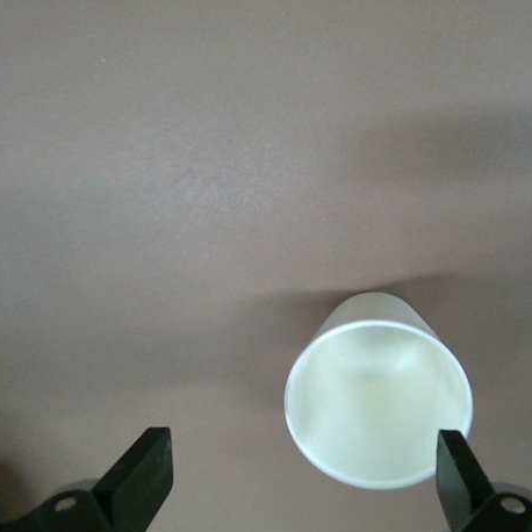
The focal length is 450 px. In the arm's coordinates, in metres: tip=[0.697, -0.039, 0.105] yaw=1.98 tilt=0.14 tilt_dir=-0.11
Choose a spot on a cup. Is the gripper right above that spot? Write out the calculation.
Cup: at (368, 376)
Where the gripper would land: (318, 390)
Offset right in the picture: about 0.024 m
Offset up in the picture: about -0.015 m (as if seen from straight overhead; perspective puts the point's pixel above the landing spot)
Picture right, in the arm's axes = (cos(yaw), sin(yaw)) = (cos(1.98), sin(1.98)) = (-0.398, 0.917)
Picture up, in the arm's axes = (-sin(yaw), cos(yaw)) = (-0.917, -0.398)
Move = offset right * picture right + offset up * picture up = 0.024 * (-0.398, 0.917) + (-0.015) * (-0.917, -0.398) = (0.004, 0.028) m
New position = tip + move = (0.697, -0.039) + (0.004, 0.028) = (0.701, -0.011) m
Length of the move = sqrt(0.004^2 + 0.028^2) = 0.028 m
Lined up (within 0.02 m)? 0.028 >= 0.02, so no
